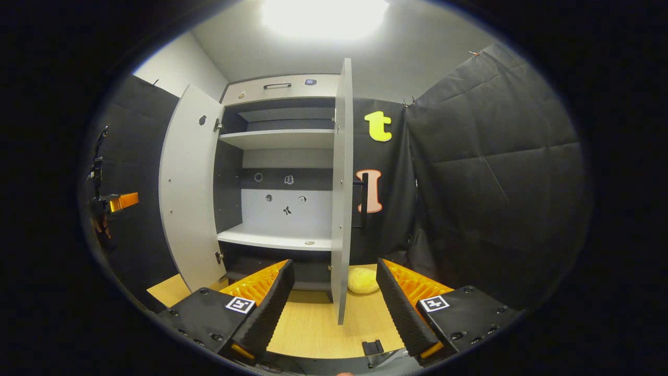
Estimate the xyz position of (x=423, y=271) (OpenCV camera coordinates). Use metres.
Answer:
(0.560, 0.575, 0.830)

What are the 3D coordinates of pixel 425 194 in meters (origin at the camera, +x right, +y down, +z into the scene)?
(0.558, 0.016, 0.916)

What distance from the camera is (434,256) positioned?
781 millimetres

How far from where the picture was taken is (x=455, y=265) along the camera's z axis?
0.591m

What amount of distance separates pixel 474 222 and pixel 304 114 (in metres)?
0.931

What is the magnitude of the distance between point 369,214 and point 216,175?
0.885 metres

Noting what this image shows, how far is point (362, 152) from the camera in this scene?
1038mm

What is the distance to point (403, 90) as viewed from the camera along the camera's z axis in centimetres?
107.7

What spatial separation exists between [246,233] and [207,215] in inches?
7.46

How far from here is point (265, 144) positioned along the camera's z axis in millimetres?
622

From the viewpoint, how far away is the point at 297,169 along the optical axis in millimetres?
765

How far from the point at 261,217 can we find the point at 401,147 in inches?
39.96

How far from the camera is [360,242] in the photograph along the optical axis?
1.025 metres

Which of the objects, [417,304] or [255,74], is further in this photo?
[255,74]

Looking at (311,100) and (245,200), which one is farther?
(245,200)

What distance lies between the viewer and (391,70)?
104.2 cm

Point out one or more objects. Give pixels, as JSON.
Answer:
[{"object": "wooden floor", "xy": [313, 324]}]

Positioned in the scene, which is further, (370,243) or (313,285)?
(370,243)
